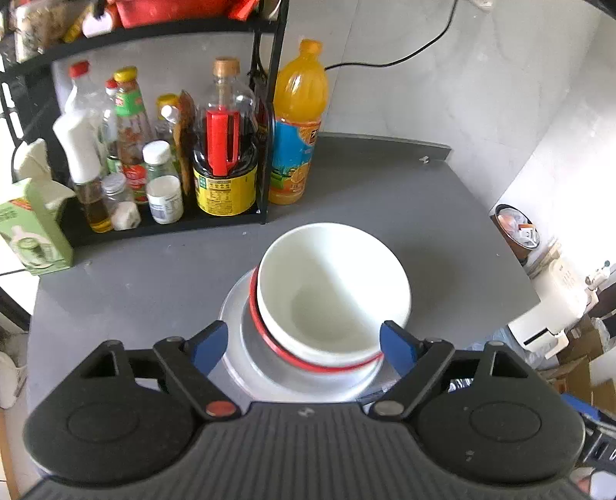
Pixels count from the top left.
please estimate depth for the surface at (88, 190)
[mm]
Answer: Approximately 324 mm.
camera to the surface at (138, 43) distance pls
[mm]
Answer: Approximately 314 mm.
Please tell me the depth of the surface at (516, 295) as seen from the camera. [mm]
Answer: Approximately 497 mm.
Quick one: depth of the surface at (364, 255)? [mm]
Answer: Approximately 321 mm.
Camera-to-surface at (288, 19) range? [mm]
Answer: Approximately 369 mm.
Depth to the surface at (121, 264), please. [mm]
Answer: Approximately 373 mm.
